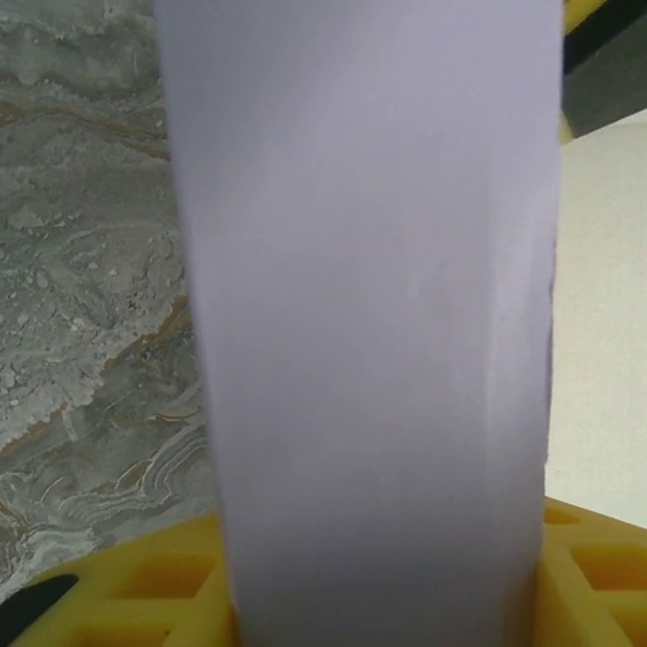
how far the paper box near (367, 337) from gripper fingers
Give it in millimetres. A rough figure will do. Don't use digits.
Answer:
fifty-one millimetres
